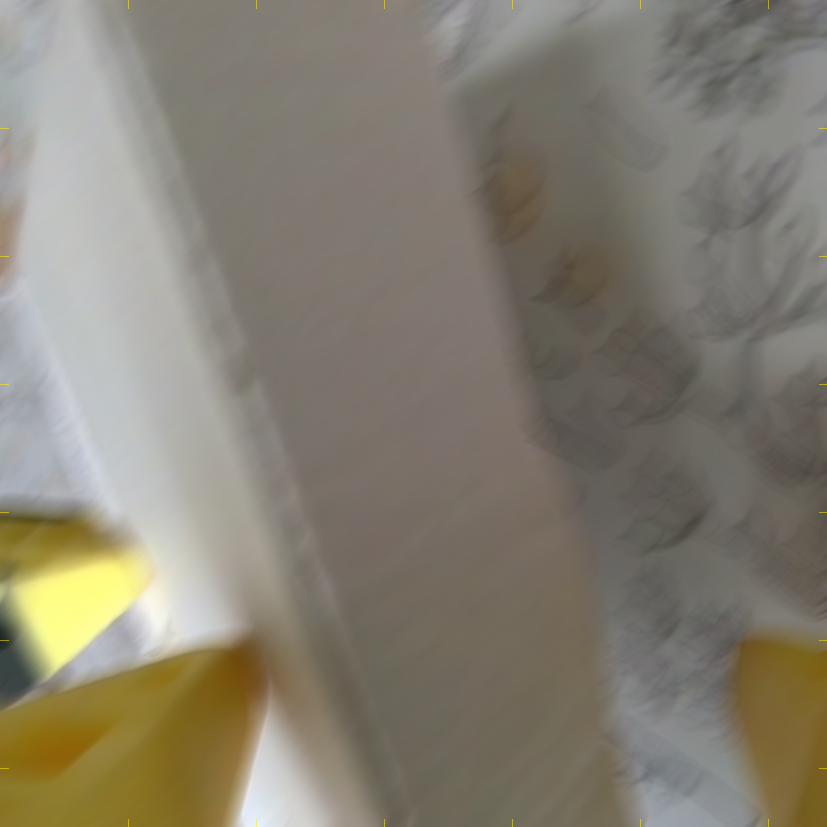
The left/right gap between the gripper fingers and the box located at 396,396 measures 10 millimeters left.
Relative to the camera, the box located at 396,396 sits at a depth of 69 millimeters.
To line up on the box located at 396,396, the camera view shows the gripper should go up.
